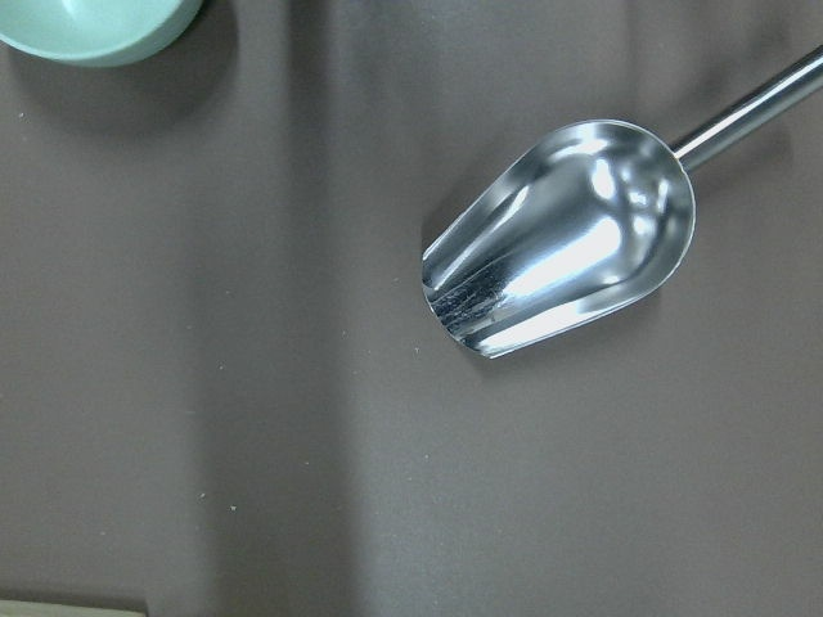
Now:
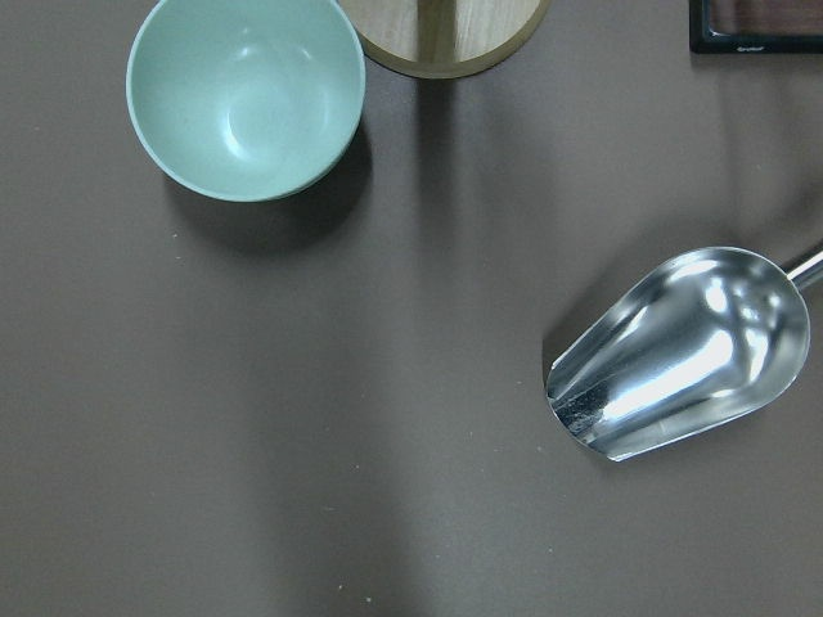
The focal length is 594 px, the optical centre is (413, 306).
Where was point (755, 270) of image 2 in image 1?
[644, 150]
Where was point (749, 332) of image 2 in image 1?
[637, 219]
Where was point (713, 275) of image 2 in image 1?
[600, 157]
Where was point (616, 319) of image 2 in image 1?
[495, 200]
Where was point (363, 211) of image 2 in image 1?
[228, 89]
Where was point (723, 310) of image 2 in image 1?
[610, 196]
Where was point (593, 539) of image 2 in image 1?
[472, 445]
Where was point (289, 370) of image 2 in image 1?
[147, 263]
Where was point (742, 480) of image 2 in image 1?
[632, 383]
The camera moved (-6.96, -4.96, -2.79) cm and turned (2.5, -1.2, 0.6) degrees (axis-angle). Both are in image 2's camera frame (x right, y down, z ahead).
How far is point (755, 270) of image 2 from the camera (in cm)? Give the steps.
Match in image 1: (644, 150)
Lens distortion: small
With the camera's turn undone = (644, 150) rotated by (-2.5, 1.2, -0.6) degrees = (654, 174)
Parallax in x = 654 − 755 = -101 px
Pixels from centre = 654 − 413 = 241 px
Depth = (focal length × move right − pixels from centre × move ahead) / parallax = (594 × (-6.96) − 241 × (-2.79)) / (-101) = (-4134.24 − (-672.39)) / (-101) = -3461.85 / (-101) = 34.3 cm
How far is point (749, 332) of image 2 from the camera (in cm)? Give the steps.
Match in image 1: (637, 219)
Lens distortion: small
With the camera's turn undone = (637, 219) rotated by (-2.5, 1.2, -0.6) degrees = (649, 242)
Parallax in x = 649 − 749 = -100 px
Pixels from centre = 649 − 413 = 236 px
Depth = (focal length × move right − pixels from centre × move ahead) / parallax = (594 × (-6.96) − 236 × (-2.79)) / (-100) = (-4134.24 − (-658.44)) / (-100) = -3475.8 / (-100) = 34.8 cm
